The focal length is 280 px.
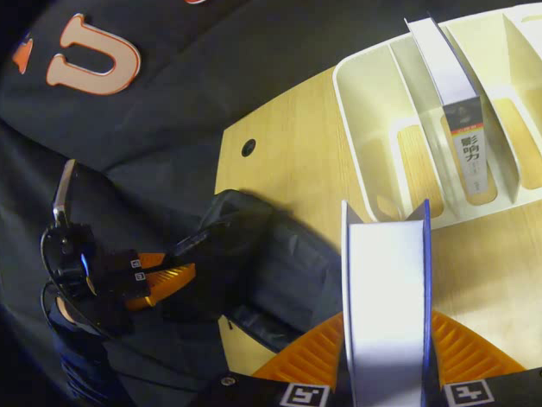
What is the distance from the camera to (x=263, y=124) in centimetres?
74.3

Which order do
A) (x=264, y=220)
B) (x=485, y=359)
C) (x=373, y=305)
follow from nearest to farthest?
(x=485, y=359) < (x=373, y=305) < (x=264, y=220)

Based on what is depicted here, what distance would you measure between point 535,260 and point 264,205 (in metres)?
0.485

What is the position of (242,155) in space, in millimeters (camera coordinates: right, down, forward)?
(-85, -150, 773)

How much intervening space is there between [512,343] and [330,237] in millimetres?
364

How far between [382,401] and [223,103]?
790 millimetres

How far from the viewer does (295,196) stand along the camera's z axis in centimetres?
57.6

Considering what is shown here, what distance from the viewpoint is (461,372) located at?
0.204ft

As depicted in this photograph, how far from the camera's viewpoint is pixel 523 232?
24.7 cm

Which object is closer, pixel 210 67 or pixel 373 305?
pixel 373 305

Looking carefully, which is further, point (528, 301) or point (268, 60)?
point (268, 60)

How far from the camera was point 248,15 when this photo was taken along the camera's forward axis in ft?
1.382

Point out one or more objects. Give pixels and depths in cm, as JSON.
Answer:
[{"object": "book", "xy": [463, 109], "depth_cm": 15.9}]

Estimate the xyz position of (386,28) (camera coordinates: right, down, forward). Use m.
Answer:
(0.201, -0.429, 0.444)

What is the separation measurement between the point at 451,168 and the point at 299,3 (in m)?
0.441

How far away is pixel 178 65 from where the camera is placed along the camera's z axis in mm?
558

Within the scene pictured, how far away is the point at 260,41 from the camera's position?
506 mm

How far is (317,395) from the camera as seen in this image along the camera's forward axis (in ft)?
0.213
